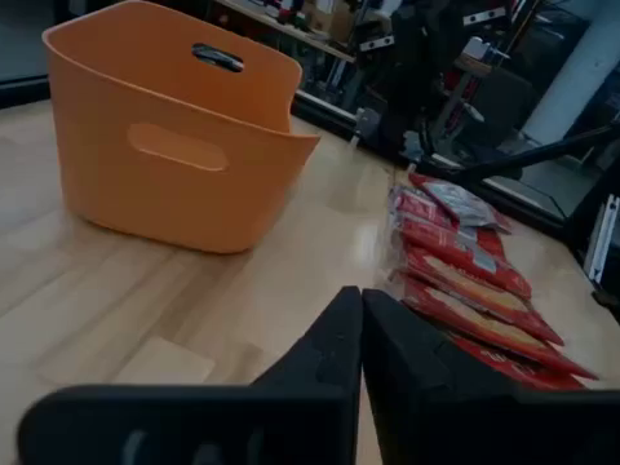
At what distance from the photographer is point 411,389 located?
63 millimetres

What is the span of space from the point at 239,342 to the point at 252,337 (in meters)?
0.01

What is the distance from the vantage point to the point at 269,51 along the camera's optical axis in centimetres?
47.5

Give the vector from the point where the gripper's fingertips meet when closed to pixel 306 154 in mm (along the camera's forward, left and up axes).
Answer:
(188, 17, 75)

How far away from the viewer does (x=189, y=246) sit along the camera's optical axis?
0.33 meters

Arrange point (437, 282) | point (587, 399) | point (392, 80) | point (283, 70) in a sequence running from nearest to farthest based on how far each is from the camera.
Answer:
1. point (587, 399)
2. point (437, 282)
3. point (283, 70)
4. point (392, 80)

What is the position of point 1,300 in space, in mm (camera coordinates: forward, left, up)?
(239, 172, -38)

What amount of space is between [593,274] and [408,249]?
36.9 centimetres

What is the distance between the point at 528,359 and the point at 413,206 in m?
0.24

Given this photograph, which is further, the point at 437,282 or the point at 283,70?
the point at 283,70

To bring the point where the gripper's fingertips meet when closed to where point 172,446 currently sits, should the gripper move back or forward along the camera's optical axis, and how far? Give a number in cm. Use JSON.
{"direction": "back", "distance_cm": 7.4}

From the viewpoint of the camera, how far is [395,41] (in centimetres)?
55.4

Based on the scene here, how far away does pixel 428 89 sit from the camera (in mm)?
650

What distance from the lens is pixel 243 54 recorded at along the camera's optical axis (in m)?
0.48

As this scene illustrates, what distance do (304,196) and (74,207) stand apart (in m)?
0.23

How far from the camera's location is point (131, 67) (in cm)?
42.9

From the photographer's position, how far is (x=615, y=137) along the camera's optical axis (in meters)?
0.62

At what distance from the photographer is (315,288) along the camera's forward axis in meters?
0.34

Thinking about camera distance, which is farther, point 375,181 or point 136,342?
point 375,181

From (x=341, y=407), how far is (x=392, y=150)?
68.9 cm

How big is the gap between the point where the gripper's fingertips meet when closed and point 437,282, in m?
0.30

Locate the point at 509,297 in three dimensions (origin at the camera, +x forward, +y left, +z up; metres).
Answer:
(0.419, -0.206, -0.067)

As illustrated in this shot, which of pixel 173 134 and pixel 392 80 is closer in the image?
pixel 173 134

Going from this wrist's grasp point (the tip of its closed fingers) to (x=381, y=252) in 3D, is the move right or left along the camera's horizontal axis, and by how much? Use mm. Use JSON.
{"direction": "right", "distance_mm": 59}

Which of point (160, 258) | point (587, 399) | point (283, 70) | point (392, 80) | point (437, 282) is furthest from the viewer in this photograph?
point (392, 80)

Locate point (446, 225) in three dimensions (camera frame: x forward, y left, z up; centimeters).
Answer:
(51.2, -16.9, 0.9)
